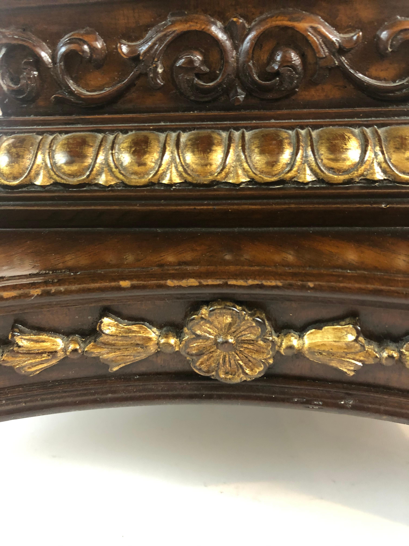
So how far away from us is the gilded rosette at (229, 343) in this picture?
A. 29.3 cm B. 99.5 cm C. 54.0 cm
A.
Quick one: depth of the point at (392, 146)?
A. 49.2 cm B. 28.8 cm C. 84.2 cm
B.
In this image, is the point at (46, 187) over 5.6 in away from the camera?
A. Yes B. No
A.
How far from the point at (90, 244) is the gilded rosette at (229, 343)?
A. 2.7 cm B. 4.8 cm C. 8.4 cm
C.
